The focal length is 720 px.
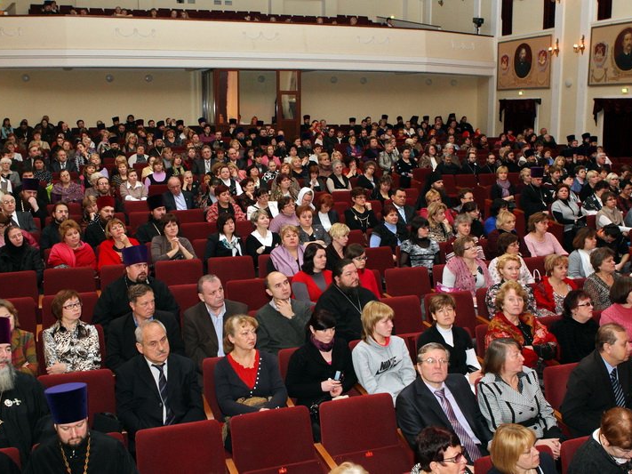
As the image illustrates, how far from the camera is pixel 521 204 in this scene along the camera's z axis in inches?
391

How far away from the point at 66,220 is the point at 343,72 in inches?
581

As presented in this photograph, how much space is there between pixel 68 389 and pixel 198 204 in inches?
252

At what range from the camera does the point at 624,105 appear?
51.7 feet

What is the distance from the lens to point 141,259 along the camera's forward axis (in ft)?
18.4

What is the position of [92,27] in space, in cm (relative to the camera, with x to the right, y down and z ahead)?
(-501, -472, 1622)

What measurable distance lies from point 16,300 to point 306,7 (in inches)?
709

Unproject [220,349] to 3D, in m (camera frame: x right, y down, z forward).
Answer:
(-0.69, 0.82, 5.25)

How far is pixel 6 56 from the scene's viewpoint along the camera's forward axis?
52.7 ft

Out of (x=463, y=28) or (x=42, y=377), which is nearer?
(x=42, y=377)

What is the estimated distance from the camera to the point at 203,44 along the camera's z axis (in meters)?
17.0

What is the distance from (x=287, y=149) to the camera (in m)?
14.5

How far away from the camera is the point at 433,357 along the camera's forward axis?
13.4 feet

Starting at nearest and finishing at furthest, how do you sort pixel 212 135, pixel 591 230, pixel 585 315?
1. pixel 585 315
2. pixel 591 230
3. pixel 212 135

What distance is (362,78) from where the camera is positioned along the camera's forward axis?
21.1m

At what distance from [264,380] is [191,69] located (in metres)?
15.2

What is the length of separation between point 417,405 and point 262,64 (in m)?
14.4

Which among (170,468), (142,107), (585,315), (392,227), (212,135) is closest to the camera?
(170,468)

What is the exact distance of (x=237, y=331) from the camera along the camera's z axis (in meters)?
4.41

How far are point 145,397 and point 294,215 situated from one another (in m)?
3.98

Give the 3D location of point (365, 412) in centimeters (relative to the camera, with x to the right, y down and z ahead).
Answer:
(28, 99, 406)

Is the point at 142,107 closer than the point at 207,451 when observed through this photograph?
No

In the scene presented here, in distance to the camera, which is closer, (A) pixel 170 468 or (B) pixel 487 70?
(A) pixel 170 468
